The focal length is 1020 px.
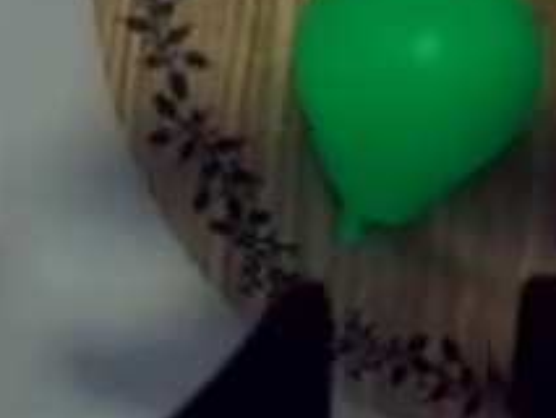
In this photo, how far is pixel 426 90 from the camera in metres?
0.26

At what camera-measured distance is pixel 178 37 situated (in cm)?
32.2

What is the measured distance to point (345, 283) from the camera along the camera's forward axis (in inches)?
13.02

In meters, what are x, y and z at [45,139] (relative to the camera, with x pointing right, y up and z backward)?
(-0.083, 0.024, -0.352)

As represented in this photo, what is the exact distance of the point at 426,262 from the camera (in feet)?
1.07

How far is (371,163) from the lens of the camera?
278mm

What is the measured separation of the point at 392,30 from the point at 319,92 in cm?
2.8

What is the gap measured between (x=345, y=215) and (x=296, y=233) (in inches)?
0.77

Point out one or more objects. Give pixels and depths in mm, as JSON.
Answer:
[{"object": "pear", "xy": [418, 100], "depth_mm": 262}]

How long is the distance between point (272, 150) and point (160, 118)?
0.125 feet

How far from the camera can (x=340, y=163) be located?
0.933ft

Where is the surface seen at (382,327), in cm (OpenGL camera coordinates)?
(3.4, -3.9, -33.1)

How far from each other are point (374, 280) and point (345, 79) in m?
0.09

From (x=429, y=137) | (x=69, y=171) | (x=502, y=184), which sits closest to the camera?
(x=429, y=137)

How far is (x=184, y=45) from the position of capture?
0.32 m

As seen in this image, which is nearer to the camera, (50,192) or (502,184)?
(502,184)

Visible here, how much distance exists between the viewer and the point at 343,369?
33.5 cm
